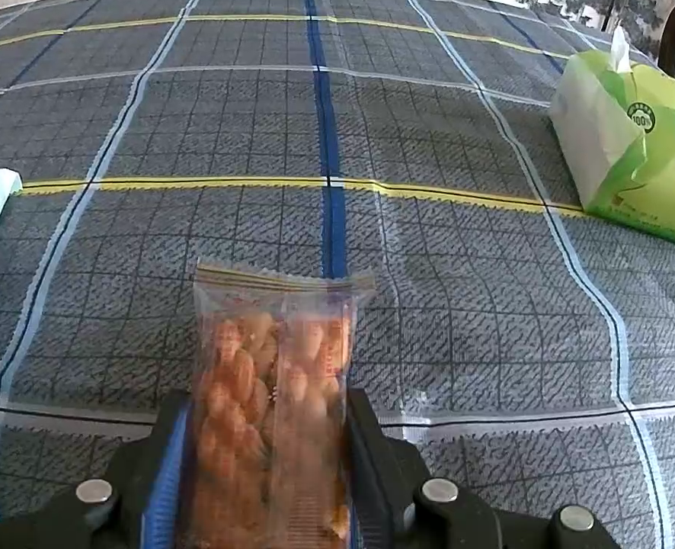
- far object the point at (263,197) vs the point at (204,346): the point at (263,197)
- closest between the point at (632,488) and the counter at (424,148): the point at (632,488)
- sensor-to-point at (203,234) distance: 16.6 centimetres
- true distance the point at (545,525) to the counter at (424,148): 18.1 centimetres
